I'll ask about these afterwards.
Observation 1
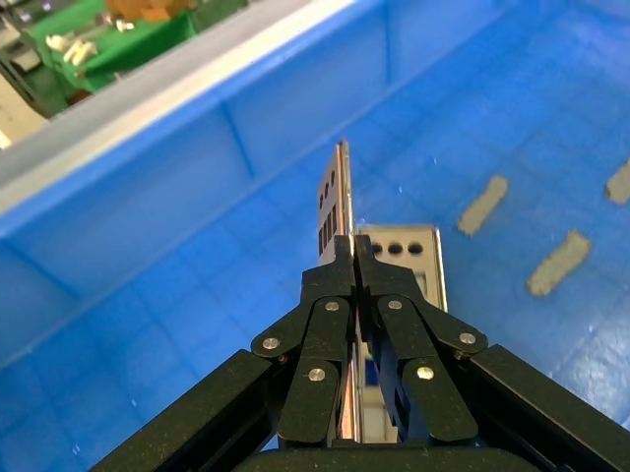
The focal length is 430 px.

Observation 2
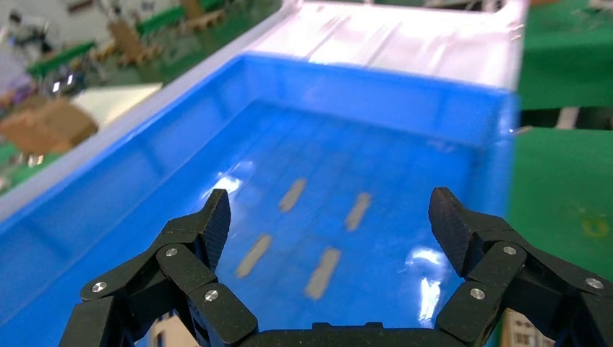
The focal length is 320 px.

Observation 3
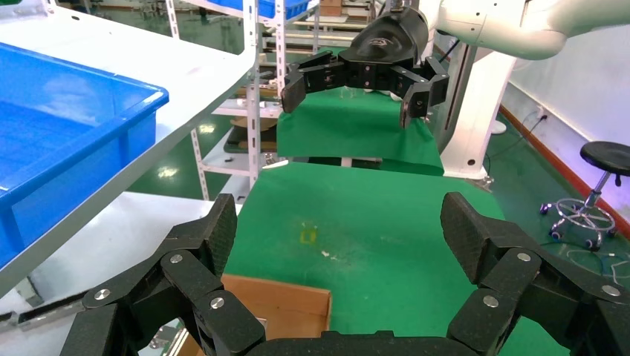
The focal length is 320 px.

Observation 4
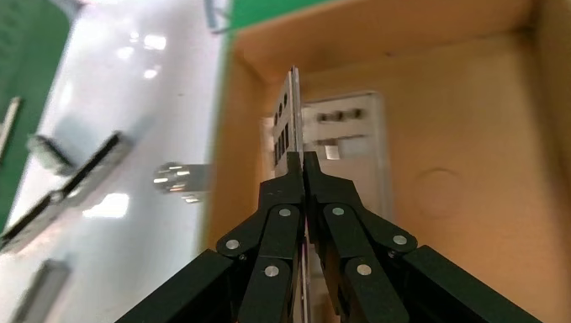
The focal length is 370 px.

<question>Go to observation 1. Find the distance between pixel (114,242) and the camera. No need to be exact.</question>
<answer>about 228 mm</answer>
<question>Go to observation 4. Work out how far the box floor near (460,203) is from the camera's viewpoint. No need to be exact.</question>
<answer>about 206 mm</answer>
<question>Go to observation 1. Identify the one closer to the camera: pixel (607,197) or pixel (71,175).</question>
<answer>pixel (71,175)</answer>
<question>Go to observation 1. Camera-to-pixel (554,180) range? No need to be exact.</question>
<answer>about 248 mm</answer>
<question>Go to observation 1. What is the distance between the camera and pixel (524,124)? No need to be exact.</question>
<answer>about 274 mm</answer>
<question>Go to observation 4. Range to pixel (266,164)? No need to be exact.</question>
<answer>about 253 mm</answer>
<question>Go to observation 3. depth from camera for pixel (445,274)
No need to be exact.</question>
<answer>about 606 mm</answer>
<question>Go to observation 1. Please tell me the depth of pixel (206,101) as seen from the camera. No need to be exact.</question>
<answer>about 218 mm</answer>
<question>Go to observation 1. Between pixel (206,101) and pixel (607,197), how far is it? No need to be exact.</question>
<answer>about 227 mm</answer>
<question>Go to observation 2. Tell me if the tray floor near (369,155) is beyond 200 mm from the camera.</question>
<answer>yes</answer>
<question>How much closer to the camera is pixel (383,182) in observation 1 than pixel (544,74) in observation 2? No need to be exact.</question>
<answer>839 mm</answer>
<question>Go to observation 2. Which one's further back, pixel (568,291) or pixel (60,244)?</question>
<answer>pixel (60,244)</answer>
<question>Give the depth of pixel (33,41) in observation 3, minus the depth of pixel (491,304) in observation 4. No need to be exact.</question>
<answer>506 mm</answer>
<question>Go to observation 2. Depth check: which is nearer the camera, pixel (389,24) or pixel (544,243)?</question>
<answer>pixel (544,243)</answer>
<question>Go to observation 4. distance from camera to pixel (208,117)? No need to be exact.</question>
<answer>about 455 mm</answer>
